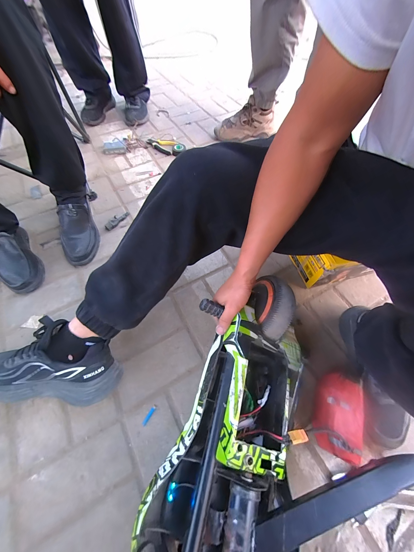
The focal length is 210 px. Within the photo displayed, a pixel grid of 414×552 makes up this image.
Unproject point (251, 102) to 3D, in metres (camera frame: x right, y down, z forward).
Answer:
(0.182, -0.706, 0.834)

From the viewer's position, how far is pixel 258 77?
744 millimetres

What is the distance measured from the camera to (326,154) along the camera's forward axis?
277mm

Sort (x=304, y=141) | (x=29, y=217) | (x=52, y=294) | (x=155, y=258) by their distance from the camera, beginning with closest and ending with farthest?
(x=304, y=141), (x=155, y=258), (x=52, y=294), (x=29, y=217)

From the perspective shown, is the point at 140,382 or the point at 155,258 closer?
the point at 155,258

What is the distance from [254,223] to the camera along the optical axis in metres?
0.341

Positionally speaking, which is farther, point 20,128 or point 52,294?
point 52,294

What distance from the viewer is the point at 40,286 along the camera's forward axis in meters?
0.552

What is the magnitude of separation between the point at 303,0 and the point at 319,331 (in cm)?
94.5

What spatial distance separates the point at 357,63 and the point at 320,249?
257 mm

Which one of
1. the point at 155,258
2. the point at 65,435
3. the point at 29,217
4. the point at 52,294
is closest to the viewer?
the point at 155,258

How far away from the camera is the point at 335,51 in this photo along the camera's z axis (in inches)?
7.23

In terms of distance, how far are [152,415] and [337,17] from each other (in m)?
0.599

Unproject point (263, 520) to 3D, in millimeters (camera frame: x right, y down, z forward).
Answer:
(72, 312, 262)

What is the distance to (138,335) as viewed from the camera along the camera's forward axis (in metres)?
0.496

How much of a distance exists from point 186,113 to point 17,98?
85.5 centimetres

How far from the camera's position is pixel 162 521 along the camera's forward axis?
0.280 m

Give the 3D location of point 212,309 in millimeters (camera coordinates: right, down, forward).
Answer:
(10, 63, 388)

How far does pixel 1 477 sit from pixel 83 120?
120.7 cm

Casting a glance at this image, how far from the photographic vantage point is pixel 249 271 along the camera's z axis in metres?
0.368

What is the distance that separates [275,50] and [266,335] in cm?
92.3

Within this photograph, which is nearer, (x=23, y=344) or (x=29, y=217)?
(x=23, y=344)

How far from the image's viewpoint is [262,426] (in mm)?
370
